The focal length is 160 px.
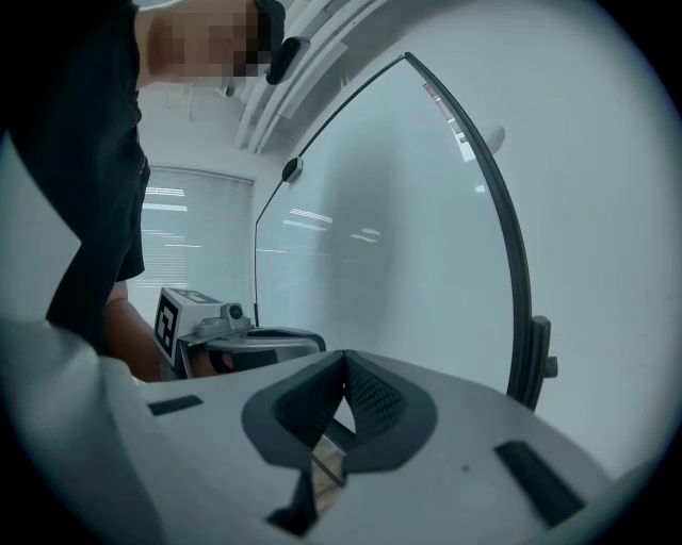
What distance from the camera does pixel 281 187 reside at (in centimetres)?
69.0

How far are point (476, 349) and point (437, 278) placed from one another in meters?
0.109

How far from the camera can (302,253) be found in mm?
503

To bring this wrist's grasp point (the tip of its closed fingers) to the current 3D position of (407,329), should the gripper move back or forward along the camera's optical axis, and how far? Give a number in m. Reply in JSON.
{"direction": "forward", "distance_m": 0.131}

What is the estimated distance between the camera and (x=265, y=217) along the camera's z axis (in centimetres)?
88.3

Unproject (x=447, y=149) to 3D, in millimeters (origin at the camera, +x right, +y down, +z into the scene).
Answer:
(153, -178, 177)

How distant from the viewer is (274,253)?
0.723 m

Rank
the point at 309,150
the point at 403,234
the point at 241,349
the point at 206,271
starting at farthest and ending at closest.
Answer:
the point at 206,271
the point at 309,150
the point at 403,234
the point at 241,349

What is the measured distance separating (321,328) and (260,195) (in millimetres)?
1650

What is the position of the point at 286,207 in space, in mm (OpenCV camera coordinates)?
(-235, -271, 628)

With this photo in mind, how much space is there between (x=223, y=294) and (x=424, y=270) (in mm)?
1578

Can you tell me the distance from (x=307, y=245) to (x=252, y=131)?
1835 mm

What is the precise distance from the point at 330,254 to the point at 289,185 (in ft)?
1.464

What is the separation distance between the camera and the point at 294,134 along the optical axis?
149.7cm

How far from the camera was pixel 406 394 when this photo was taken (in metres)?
0.052

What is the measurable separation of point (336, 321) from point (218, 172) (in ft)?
5.999

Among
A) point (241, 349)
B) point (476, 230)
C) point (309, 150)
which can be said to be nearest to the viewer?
point (241, 349)

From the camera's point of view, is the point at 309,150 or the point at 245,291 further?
the point at 245,291

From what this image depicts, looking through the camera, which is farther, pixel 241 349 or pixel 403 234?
pixel 403 234

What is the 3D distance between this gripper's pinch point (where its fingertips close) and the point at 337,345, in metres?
0.292

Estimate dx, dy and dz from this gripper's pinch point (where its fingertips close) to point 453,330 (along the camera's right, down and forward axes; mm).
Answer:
(155, 26, 77)

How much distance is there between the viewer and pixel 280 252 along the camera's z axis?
0.658 meters

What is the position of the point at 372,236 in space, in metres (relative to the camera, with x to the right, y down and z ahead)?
(0.056, -0.064, 0.292)

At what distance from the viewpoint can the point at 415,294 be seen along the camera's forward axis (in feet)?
0.749

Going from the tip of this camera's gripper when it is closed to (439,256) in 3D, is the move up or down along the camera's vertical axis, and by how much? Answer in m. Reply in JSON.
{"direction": "up", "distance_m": 0.074}

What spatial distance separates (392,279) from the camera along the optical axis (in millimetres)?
259
